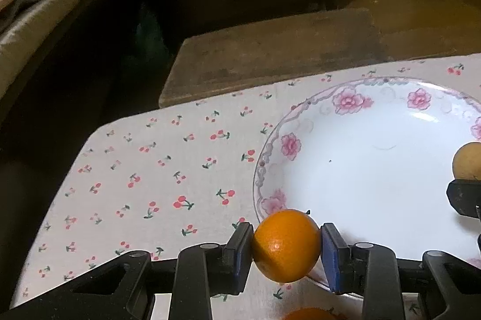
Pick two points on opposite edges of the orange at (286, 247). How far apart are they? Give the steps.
Actual span ≈ 3.3 cm
Edge pixels: (286, 209), (286, 282)
Apparent span = 282 - 209 = 73 px
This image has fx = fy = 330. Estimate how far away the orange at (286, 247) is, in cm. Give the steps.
Distance from the camera = focal length × actual span / apparent span = 330 × 3.3 / 73 = 14.9 cm
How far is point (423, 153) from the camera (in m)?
0.24
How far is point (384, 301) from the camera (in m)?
0.07
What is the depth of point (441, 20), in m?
0.85
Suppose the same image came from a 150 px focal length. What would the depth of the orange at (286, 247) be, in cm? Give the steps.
Distance from the camera = focal length × actual span / apparent span = 150 × 3.3 / 73 = 6.8 cm
